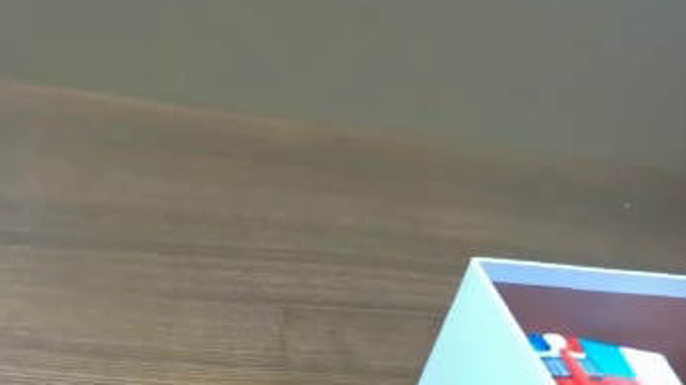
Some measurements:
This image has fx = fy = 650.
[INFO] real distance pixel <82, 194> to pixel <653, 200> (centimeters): 53.9
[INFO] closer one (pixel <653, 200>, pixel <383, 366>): pixel <383, 366>
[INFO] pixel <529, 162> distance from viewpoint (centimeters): 67.6
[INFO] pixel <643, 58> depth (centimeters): 66.5
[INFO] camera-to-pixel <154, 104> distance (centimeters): 58.5
